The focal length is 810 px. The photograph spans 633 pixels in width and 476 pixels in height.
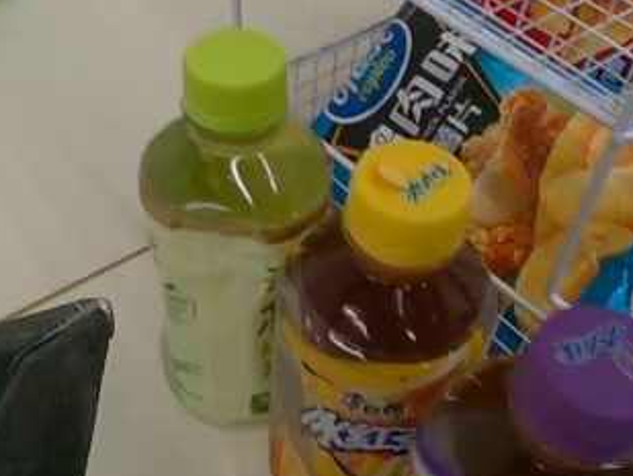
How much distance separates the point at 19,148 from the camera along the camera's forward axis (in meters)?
0.421

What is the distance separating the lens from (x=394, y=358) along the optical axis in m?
0.206

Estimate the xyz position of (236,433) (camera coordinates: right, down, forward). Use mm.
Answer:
(-31, 77, 315)

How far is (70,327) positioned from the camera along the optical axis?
0.087 m

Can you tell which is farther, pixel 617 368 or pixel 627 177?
pixel 627 177

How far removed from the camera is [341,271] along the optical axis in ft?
0.703

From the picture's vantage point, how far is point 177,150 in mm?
243

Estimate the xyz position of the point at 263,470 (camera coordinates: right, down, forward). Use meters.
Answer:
(-0.020, 0.088, 0.304)

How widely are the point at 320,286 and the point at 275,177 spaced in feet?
0.136

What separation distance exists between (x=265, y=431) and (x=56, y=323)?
9.39 inches

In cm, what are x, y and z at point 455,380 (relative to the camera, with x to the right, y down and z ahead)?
(3.6, 3.7, 20.7)

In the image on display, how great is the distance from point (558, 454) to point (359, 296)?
0.216ft

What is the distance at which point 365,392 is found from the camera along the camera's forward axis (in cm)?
21.5

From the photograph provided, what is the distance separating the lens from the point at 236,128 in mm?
228

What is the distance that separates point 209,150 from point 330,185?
41mm

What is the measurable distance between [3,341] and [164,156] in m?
0.170

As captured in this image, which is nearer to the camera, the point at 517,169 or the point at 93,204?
the point at 517,169

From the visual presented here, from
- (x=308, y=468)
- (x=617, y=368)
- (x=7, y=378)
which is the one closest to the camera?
(x=7, y=378)

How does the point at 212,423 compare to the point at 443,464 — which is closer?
the point at 443,464

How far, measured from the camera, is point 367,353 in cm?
20.7

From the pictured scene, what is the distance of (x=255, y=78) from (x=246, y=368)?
4.41 inches

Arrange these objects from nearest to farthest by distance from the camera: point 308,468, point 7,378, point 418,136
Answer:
1. point 7,378
2. point 308,468
3. point 418,136

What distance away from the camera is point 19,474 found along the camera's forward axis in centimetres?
7.1
